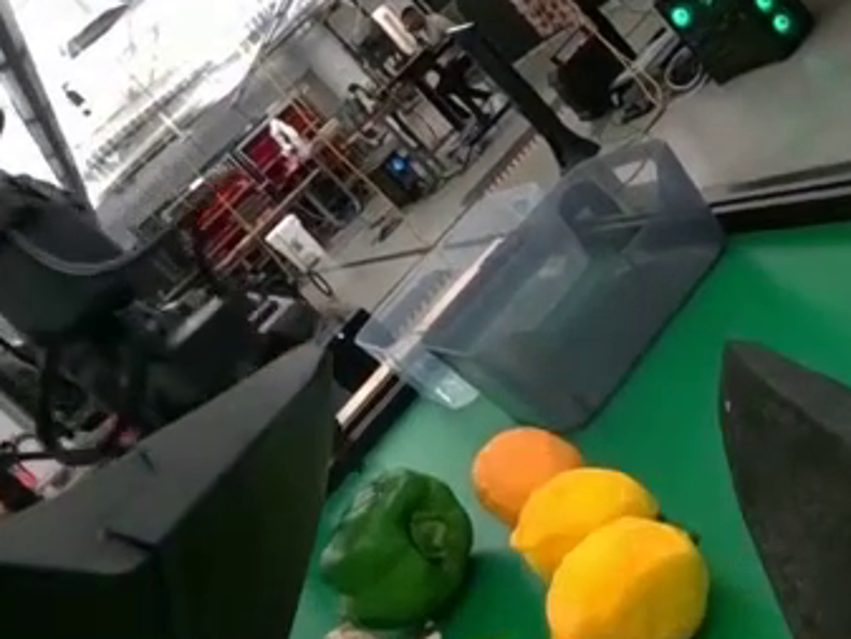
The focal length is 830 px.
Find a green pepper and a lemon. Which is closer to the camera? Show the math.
Green pepper: at (395, 556), depth ≈ 45.2 cm
Lemon: at (587, 496), depth ≈ 37.6 cm
Depths: 37.6 < 45.2
Closer: lemon
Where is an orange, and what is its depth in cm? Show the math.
Position in the image: (523, 455)
Edges: (479, 502), (555, 435)
Size in pixels = sqrt((555 - 479)^2 + (502 - 435)^2) = 101 px
True size ≈ 5.6 cm
Distance from the camera = focal length * true size / size in pixels = 830 * 5.6 / 101 = 46.0 cm
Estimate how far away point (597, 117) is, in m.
4.143
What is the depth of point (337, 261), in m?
4.706
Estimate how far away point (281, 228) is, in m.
4.581
